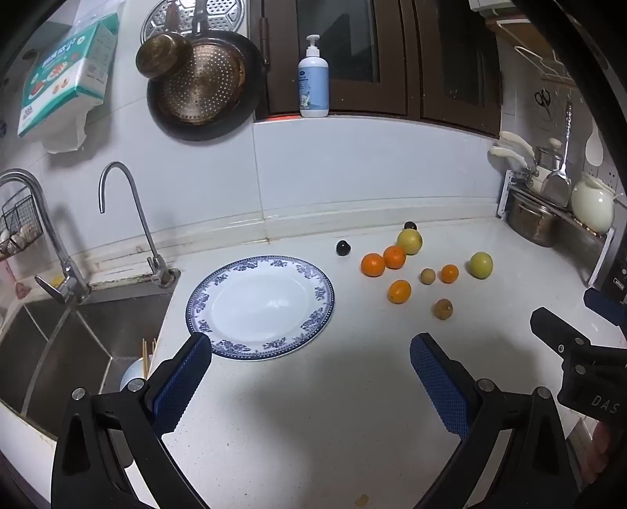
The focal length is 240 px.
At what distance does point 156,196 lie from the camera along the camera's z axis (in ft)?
1.365

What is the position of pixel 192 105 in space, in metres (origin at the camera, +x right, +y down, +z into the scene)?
(-0.201, -0.272, 0.307)

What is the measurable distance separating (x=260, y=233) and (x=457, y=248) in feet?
1.411

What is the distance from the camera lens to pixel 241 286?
375 mm

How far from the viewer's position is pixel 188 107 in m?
0.307

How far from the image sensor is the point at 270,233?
0.506m

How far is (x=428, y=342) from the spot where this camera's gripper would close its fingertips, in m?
0.065

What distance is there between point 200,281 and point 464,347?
43.1 centimetres

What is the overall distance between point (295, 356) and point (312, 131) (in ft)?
1.300

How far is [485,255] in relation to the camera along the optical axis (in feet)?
1.155

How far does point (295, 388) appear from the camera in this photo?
232mm

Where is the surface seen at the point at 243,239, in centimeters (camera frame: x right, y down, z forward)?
(-14.4, -5.5, 49.9)

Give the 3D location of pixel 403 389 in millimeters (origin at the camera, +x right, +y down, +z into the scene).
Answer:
(99, 133, 221)

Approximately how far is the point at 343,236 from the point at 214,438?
0.437 m

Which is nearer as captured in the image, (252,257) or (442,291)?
(442,291)

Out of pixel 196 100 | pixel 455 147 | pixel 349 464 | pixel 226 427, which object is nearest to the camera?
pixel 349 464

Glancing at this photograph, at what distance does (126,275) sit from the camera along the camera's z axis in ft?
1.415

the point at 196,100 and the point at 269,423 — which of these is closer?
the point at 269,423

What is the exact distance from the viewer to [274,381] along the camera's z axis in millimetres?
241

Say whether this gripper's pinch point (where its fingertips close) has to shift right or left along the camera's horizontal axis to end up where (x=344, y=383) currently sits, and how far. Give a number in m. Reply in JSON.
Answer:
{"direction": "right", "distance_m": 0.036}

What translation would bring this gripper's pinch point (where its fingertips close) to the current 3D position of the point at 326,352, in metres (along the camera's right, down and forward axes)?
(0.018, 0.068, 0.141)

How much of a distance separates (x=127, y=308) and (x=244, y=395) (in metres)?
0.361

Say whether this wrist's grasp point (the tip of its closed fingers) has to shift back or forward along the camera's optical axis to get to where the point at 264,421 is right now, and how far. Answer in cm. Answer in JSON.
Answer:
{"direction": "forward", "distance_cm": 7.0}

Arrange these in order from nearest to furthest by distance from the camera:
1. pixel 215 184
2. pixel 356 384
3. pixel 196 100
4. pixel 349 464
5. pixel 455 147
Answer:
pixel 349 464 → pixel 356 384 → pixel 196 100 → pixel 215 184 → pixel 455 147

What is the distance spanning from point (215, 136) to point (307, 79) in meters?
0.207

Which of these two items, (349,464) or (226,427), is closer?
(349,464)

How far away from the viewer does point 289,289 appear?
0.365 m
